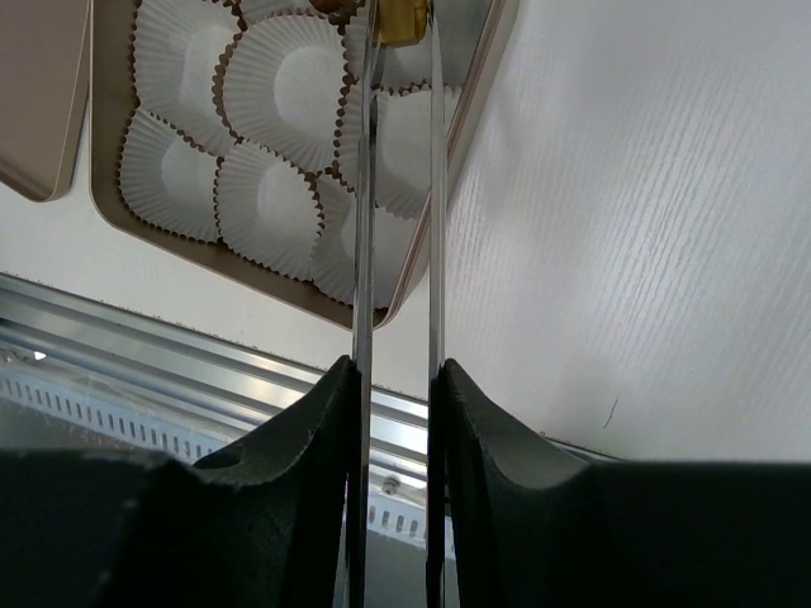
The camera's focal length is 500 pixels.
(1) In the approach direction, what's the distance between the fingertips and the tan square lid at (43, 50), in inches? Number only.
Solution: 9.4
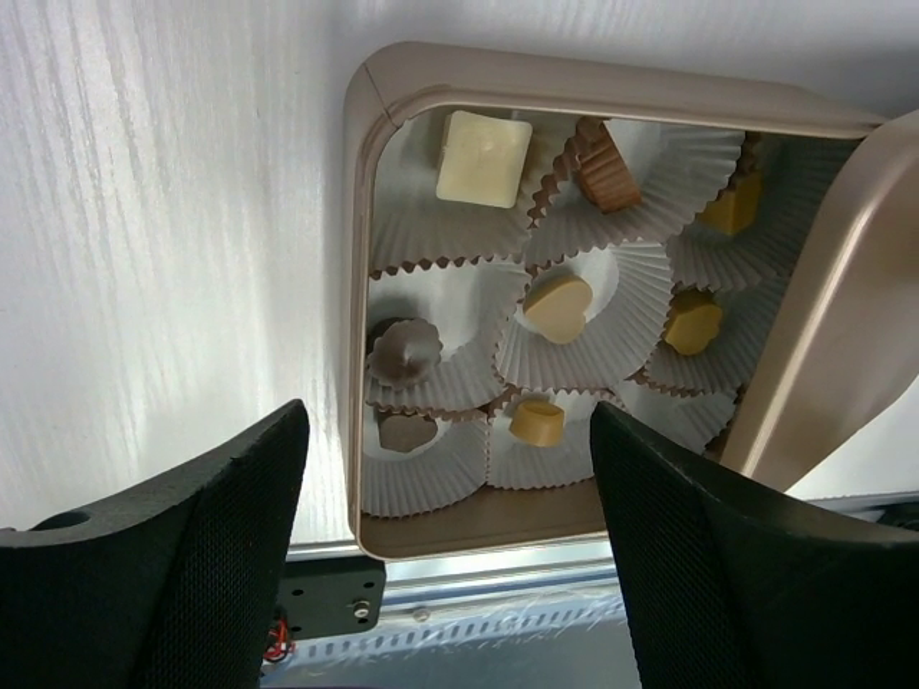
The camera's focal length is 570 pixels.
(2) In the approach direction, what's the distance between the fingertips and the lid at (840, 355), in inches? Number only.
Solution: 1.6
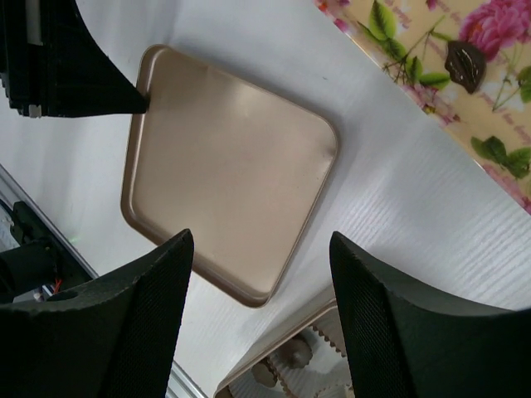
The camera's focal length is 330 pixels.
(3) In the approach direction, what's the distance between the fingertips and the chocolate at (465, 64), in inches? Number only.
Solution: 3.6
